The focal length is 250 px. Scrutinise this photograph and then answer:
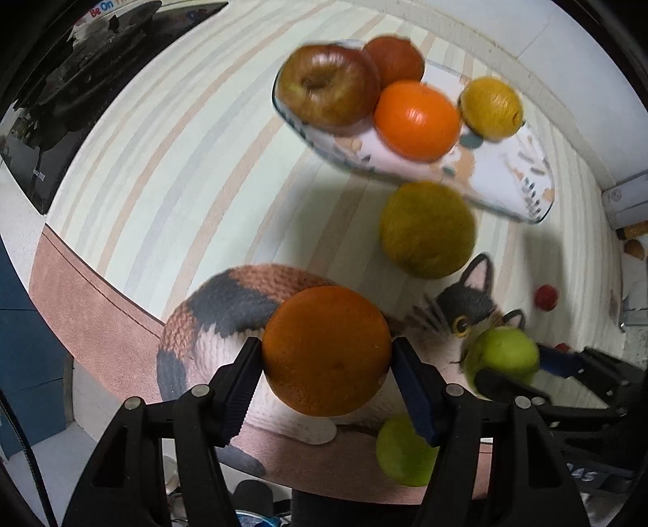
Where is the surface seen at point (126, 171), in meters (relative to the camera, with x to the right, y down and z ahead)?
(-0.173, -0.090, 0.149)

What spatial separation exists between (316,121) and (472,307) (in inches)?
6.78

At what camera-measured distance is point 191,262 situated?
0.151 metres

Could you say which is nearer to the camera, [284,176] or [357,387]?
[357,387]

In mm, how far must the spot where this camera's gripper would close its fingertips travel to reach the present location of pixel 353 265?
55

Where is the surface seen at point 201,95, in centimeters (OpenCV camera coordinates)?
(-11.5, -16.6, 16.3)

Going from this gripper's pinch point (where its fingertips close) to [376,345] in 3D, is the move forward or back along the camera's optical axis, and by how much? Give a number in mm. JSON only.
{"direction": "back", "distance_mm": 28}

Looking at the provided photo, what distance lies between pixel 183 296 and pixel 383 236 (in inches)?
5.30

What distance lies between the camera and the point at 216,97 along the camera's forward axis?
0.164 metres

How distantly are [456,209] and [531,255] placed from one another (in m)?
0.149

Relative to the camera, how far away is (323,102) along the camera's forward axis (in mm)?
117

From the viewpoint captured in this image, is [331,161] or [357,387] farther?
[331,161]

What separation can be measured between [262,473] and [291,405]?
0.099 meters

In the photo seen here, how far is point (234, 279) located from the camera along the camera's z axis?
0.153m

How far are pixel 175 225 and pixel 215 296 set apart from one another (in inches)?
2.39

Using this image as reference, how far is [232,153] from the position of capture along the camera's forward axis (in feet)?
0.527

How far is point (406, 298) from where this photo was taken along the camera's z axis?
164 mm

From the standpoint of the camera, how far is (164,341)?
143 mm

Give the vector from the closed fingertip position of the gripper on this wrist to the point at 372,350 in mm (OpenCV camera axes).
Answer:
(20, -3, -30)

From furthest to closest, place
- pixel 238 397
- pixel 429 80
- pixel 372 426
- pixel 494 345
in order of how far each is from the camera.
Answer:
pixel 429 80, pixel 372 426, pixel 494 345, pixel 238 397

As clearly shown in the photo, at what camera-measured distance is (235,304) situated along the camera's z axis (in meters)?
0.151

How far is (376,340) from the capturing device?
0.103m

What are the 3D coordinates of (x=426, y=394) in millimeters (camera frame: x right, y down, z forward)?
(35, 41, 74)

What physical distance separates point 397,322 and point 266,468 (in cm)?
14.6

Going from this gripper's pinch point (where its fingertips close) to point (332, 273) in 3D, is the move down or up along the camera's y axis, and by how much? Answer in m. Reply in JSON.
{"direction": "up", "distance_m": 0.036}

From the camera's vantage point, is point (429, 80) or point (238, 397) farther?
point (429, 80)

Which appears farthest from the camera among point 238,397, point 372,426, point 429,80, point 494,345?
point 429,80
